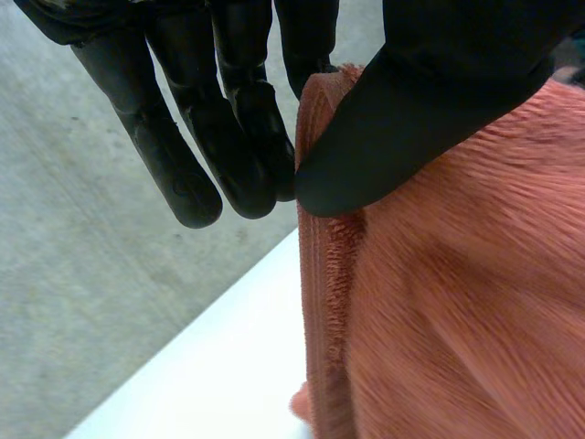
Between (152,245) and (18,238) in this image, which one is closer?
(18,238)

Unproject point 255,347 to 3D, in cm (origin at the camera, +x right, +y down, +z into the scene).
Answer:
(-5.1, 16.7, 47.7)

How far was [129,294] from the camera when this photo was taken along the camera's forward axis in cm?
65.0

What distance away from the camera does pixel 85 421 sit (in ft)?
1.914

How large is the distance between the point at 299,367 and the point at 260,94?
323mm

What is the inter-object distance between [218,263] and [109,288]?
20.8 cm

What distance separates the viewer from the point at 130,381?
24.42 inches

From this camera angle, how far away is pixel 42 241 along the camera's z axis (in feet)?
1.915

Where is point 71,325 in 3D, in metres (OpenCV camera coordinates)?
(-0.372, 0.172, 0.597)

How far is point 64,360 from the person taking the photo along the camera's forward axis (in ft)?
1.928

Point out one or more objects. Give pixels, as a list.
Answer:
- towel [457,321]

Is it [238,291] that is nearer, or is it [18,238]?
[18,238]

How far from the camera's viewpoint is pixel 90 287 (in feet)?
2.023

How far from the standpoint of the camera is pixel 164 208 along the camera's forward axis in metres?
0.696

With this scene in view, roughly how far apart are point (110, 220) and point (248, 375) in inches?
15.47

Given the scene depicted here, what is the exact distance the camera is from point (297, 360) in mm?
399

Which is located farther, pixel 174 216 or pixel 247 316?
pixel 174 216

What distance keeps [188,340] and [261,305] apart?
0.161 m
